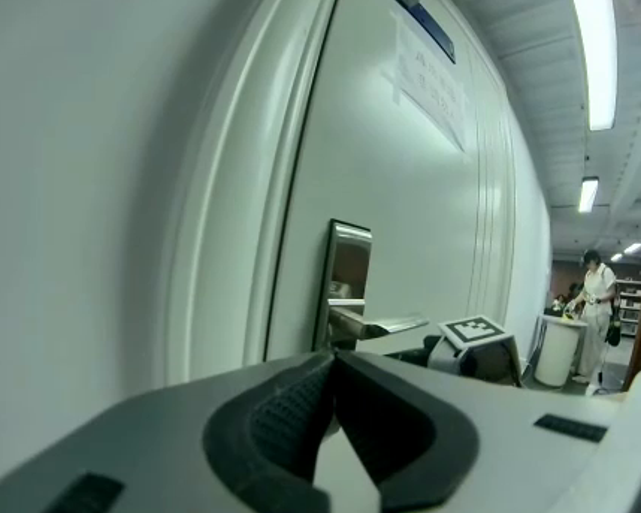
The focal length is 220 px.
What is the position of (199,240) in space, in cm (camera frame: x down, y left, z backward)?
(-1.3, 10.5, -18.3)

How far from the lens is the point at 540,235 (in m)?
1.548

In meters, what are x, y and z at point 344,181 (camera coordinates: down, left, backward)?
(-0.099, -0.031, -0.287)

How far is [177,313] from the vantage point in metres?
0.174

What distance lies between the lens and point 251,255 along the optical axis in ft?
0.732

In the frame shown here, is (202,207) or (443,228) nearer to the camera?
(202,207)

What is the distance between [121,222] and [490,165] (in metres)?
0.921

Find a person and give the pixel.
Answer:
[595, 296]

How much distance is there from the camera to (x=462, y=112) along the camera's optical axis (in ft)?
1.605

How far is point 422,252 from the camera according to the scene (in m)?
0.398

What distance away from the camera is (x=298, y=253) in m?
0.260

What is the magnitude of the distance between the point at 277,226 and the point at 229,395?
193mm

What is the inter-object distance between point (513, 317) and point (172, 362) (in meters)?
1.494

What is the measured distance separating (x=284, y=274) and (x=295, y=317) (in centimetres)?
5.5

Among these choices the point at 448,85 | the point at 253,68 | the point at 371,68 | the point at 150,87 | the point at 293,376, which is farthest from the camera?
the point at 448,85

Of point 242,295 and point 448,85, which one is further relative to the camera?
point 448,85

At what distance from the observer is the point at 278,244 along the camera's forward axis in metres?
0.247

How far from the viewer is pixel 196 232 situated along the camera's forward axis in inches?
7.09
